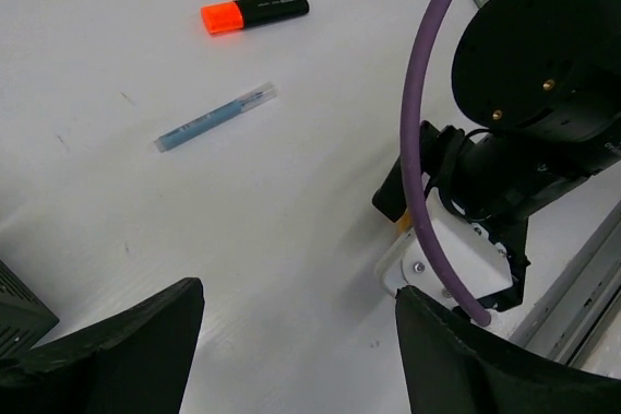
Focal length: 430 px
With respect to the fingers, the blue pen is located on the left.
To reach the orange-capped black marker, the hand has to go left.
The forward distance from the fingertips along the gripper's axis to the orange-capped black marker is thirty-four centimetres.
